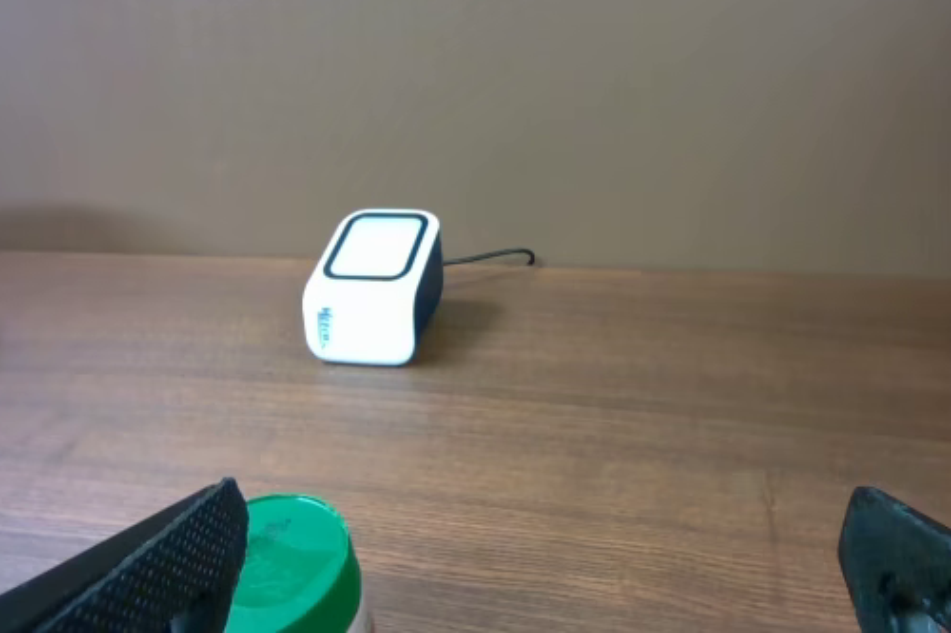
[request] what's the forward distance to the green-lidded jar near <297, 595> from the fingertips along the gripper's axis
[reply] Approximately 70 millimeters.
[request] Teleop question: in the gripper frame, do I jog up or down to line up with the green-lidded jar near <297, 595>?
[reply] Shift down.
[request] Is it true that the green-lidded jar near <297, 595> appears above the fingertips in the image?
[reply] No.
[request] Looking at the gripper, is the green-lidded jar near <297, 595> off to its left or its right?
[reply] Looks like left.
